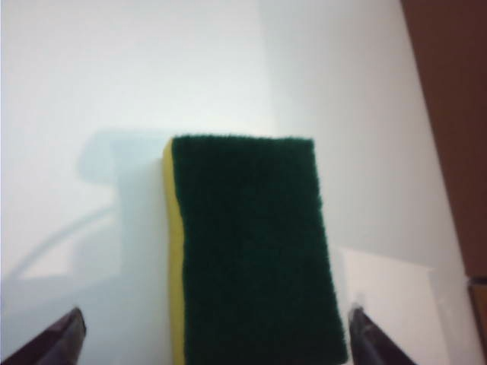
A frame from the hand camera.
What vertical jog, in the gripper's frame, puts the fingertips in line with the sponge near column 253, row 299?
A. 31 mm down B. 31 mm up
A. 31 mm down
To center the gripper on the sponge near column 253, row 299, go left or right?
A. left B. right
B. right
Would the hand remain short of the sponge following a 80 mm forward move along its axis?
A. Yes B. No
B. No
